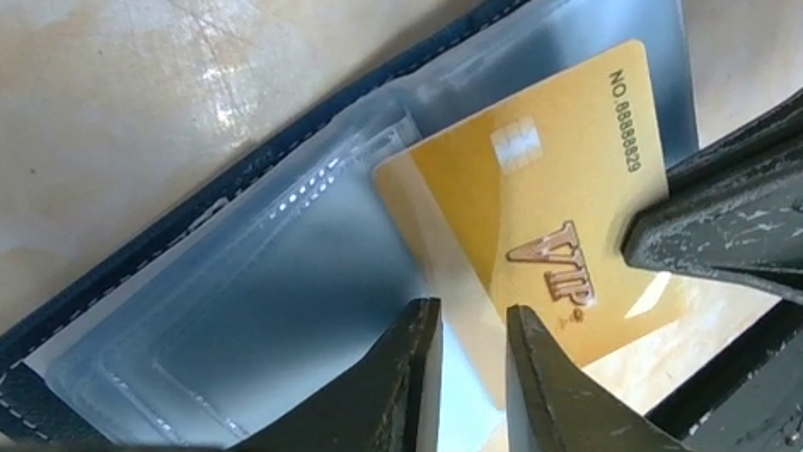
Fingertips: closer than 80 millimeters to the card holder at pixel 246,297? Return JSON.
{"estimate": true}
Follow the gripper's pointing line: does it get within 10 millimeters of the tan-gold credit card? Return JSON.
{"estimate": false}
